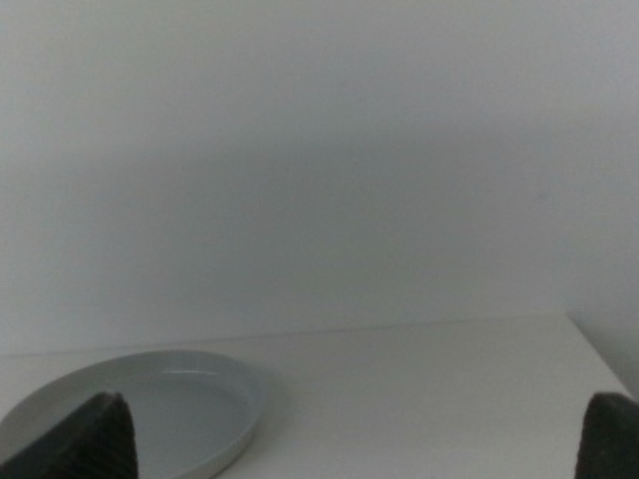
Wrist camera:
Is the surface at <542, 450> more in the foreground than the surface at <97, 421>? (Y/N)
N.
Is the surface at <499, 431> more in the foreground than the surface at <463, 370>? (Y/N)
Y.
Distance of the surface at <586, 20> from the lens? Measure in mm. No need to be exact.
Roughly 592 mm.
